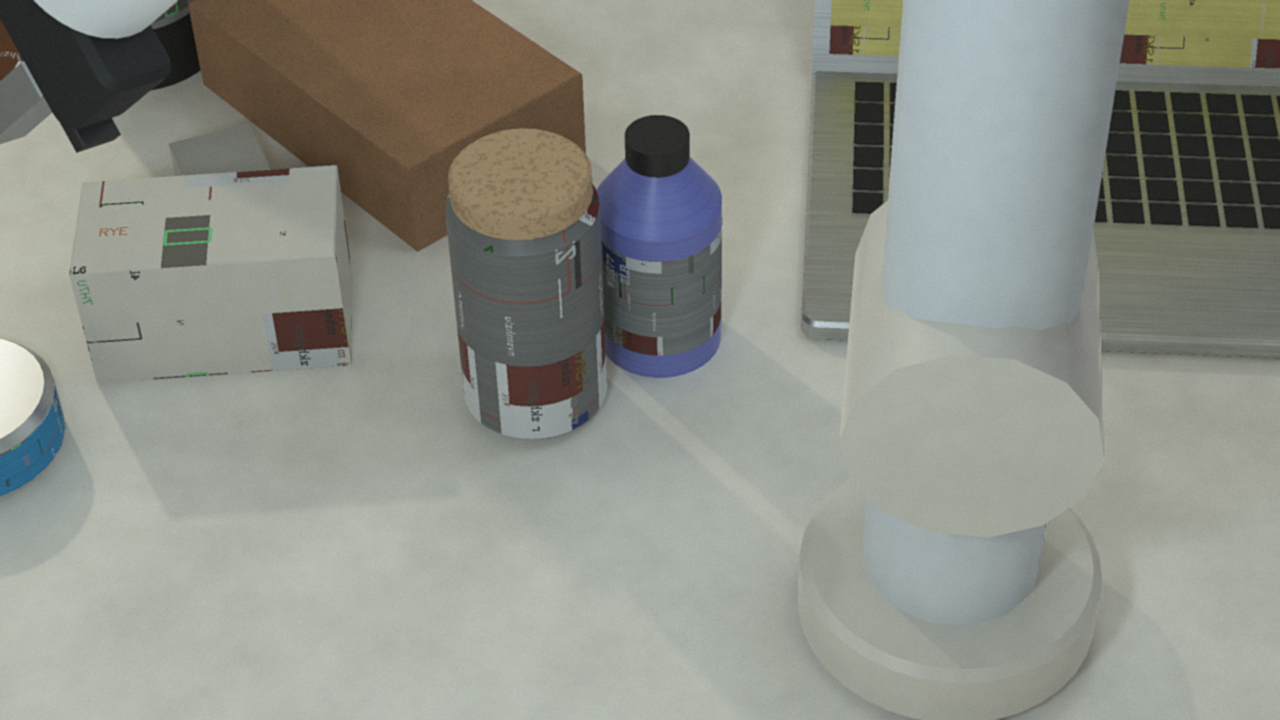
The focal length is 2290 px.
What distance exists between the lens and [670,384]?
111.1cm

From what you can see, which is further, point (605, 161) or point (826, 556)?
point (605, 161)

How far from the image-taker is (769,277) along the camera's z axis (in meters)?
1.17

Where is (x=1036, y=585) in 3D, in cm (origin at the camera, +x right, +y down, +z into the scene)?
(16.8, 9.5, 96.9)

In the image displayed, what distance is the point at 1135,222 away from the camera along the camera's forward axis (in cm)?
117.1

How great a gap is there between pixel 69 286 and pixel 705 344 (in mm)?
330

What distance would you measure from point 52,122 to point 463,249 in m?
0.37

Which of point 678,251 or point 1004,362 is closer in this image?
point 1004,362

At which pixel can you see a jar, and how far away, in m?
(527, 282), 1.010 m

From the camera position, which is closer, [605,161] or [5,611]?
[5,611]

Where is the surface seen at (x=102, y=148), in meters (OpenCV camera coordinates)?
(-0.293, -0.115, 1.252)

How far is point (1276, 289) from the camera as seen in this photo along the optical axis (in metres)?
1.13

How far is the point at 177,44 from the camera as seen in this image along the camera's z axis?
1278 millimetres

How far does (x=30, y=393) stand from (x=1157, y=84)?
62.0cm

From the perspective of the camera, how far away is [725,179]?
4.010ft

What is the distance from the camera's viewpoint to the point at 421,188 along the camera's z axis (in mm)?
1160

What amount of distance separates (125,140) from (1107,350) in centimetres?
54.1

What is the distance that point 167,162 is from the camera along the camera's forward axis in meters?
1.24
